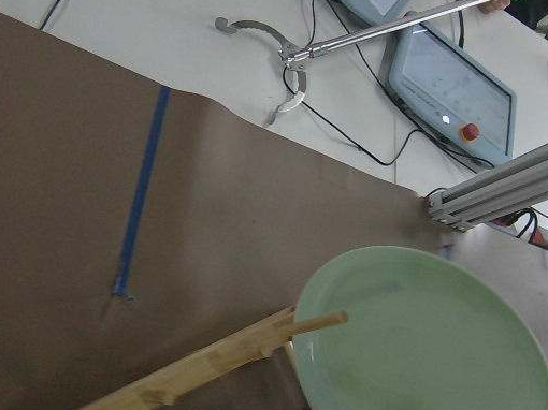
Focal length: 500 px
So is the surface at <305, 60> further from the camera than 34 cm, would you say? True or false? true
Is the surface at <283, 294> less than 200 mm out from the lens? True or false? false
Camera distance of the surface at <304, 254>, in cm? 54.3 cm
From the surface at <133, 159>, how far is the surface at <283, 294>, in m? 0.202 m
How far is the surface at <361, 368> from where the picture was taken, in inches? 15.7 in
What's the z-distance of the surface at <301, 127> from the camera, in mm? 745 mm
